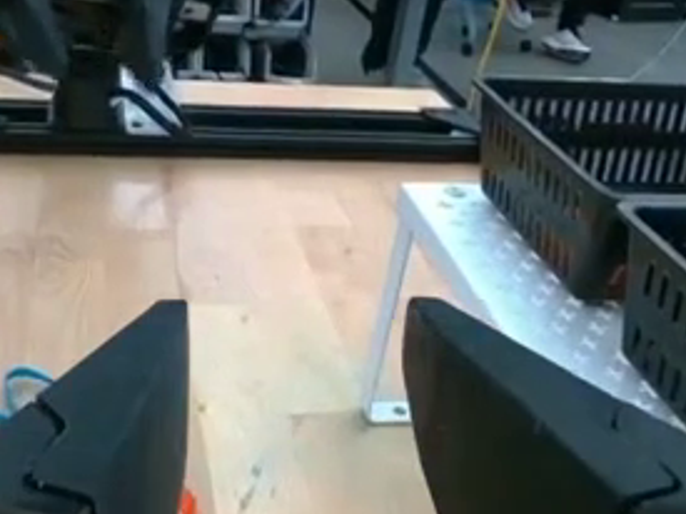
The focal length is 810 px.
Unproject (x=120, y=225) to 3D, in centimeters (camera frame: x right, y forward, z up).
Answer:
(-16.2, 57.0, 2.2)

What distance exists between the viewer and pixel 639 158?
0.402 m

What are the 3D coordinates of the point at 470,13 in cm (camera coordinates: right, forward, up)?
(56.8, 373.0, 111.4)

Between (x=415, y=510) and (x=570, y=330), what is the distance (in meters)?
0.144

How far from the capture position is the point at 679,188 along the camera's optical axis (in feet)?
1.359

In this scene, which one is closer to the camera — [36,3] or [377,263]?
[36,3]

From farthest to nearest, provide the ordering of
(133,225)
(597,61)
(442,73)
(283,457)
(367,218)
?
(597,61) > (442,73) > (367,218) > (133,225) > (283,457)

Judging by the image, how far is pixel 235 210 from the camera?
2.022ft

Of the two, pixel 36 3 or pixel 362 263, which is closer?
pixel 36 3

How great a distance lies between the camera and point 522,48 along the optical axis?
3.885 meters

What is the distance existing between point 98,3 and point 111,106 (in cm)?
23.6

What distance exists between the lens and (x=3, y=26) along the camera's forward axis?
1.238ft

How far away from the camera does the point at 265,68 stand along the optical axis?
235.6 centimetres

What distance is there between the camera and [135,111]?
67.7cm

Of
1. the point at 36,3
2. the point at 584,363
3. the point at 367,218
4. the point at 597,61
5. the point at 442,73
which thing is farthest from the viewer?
the point at 597,61

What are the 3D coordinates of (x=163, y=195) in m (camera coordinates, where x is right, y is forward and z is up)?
(-0.141, 0.617, 0.048)

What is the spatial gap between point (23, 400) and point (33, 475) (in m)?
0.380

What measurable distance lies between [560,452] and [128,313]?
44.2 centimetres

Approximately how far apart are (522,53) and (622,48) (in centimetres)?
51.2

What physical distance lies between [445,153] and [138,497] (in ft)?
2.285

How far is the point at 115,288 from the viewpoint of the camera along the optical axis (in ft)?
1.659

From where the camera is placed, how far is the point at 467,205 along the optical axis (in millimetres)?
376

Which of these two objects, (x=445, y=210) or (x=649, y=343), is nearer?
(x=649, y=343)
